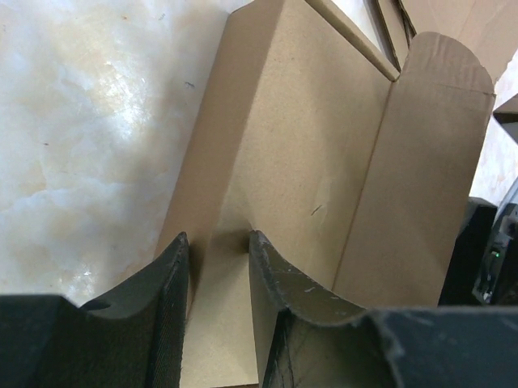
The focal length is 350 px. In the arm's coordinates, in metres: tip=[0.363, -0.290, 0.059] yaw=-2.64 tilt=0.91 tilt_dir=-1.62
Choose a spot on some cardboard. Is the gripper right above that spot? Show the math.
Cardboard: pixel (302, 101)
Spot straight below the gripper: (221, 239)
Error right in the picture ≈ 0.036 m
Error up in the picture ≈ 0.059 m
Picture right, in the arm's axes = (cos(yaw), sin(yaw)) = (cos(-2.64), sin(-2.64)) = (-0.877, -0.481)
Picture up, in the arm's axes = (-sin(yaw), cos(yaw)) = (0.481, -0.877)
Move = error right × picture right + error up × picture up = 0.036 × (-0.877, -0.481) + 0.059 × (0.481, -0.877) = (-0.003, -0.069) m
Goal = tip + move = (0.363, -0.290) + (-0.003, -0.069) = (0.360, -0.359) m
Distance to move = √((-0.003)² + (-0.069)²) = 0.069 m
Lined up (within 0.02 m)? 0.069 ≥ 0.02, so no
